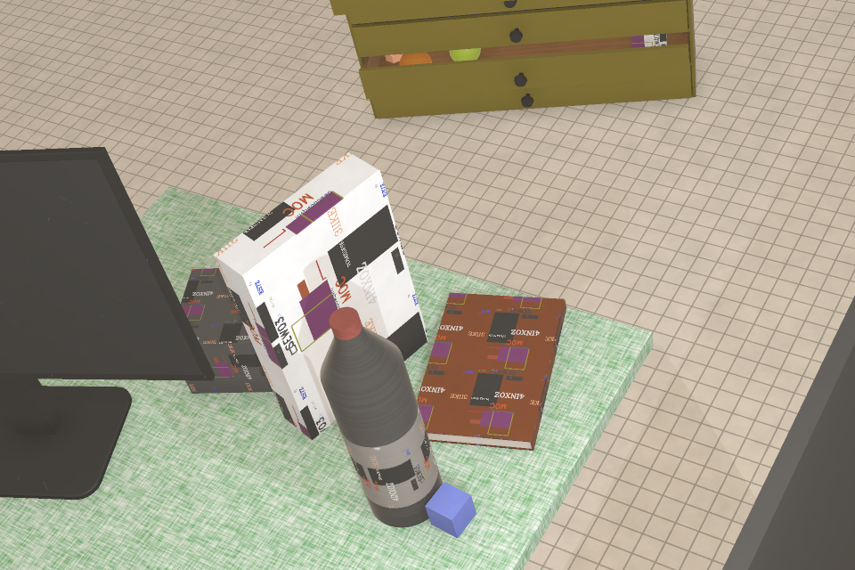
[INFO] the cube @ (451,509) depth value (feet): 4.8
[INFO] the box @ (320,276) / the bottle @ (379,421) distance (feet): 0.7
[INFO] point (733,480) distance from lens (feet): 7.3
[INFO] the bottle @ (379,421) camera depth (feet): 4.5
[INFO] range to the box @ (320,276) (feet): 4.9
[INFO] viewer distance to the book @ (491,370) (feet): 5.3
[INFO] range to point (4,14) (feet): 12.0
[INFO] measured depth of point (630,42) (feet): 9.5
